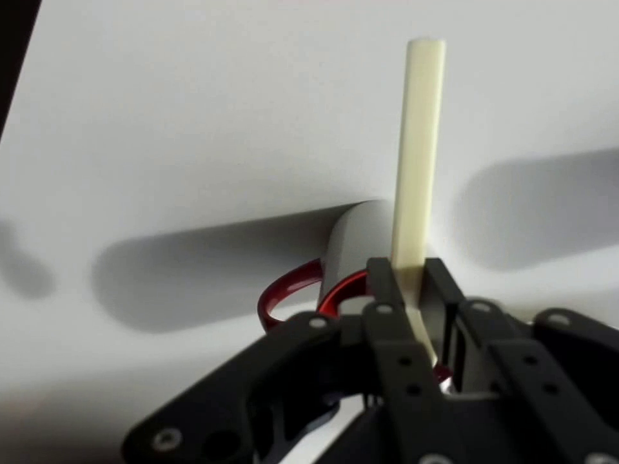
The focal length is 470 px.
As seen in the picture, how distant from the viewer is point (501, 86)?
299mm

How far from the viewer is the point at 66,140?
0.334m

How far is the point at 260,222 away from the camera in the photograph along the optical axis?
1.155ft

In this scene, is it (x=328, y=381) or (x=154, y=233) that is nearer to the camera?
(x=328, y=381)

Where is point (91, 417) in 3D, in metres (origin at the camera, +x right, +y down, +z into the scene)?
(-0.208, 0.178, 0.458)

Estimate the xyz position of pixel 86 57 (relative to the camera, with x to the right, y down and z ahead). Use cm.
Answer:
(-14.3, -11.2, 30.8)

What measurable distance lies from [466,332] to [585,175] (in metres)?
0.259

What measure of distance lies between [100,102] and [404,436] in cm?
31.4

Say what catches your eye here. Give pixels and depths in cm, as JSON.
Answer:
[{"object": "cream spoon", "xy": [419, 154], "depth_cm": 14.3}]

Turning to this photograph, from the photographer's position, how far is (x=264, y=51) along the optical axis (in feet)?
0.982

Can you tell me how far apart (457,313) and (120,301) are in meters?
0.331

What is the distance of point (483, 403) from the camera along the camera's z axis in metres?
0.094

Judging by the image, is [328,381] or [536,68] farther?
[536,68]

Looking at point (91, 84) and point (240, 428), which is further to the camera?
point (91, 84)

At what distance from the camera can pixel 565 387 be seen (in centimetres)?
8.9

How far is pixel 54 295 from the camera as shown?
39.5cm

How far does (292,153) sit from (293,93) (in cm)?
4.0

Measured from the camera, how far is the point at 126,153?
335 millimetres
